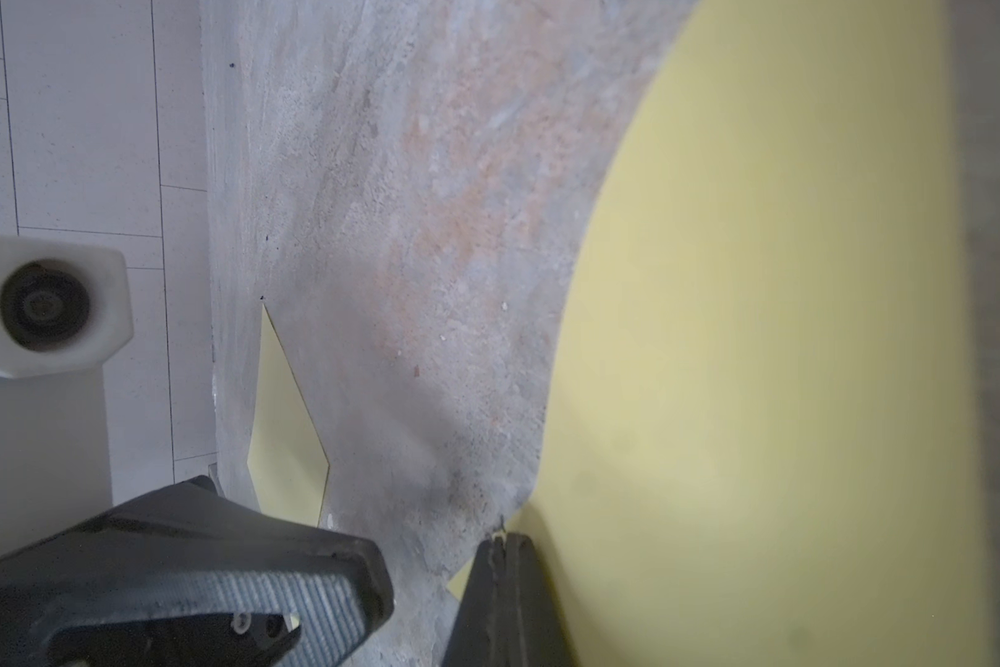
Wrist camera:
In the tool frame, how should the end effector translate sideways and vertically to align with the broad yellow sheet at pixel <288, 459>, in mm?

left by 135 mm, then down by 100 mm

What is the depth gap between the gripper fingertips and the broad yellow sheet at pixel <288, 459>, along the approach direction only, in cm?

13.1 cm

